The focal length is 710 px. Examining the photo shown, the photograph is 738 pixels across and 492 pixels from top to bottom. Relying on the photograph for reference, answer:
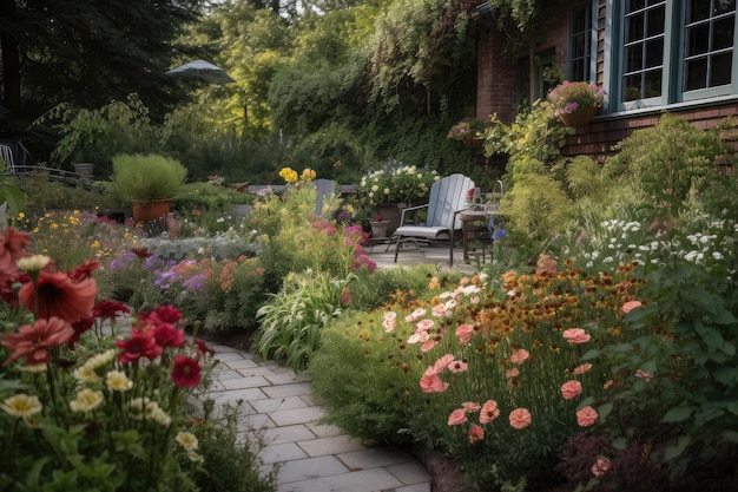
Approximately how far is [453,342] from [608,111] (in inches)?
207

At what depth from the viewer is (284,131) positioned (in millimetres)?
13156

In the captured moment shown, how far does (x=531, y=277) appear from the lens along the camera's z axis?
2787 millimetres

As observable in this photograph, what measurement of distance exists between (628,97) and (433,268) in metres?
3.78

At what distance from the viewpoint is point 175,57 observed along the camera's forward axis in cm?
1423

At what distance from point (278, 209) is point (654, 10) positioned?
4.08 m

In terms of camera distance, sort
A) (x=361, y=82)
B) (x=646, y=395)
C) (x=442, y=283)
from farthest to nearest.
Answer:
(x=361, y=82) → (x=442, y=283) → (x=646, y=395)

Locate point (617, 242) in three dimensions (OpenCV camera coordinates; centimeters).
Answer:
(135, -2, 384)

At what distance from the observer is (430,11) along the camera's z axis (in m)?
9.59

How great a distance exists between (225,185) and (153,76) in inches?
177

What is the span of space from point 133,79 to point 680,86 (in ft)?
33.8

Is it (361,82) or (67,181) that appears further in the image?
(361,82)

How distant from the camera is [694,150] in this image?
501 cm

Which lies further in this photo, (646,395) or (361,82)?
(361,82)

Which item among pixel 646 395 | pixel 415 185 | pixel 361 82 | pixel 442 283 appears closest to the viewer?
pixel 646 395

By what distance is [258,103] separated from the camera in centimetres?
1841

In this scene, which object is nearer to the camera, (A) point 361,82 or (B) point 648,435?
(B) point 648,435

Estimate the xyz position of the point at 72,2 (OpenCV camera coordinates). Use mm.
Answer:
(-5192, -4253, 12367)

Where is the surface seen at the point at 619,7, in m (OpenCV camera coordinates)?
(2.54, -2.41, 7.15)

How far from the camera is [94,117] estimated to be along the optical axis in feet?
35.0

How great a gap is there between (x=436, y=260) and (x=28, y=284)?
620cm

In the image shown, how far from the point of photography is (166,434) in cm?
135

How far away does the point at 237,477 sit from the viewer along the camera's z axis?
2.11 m
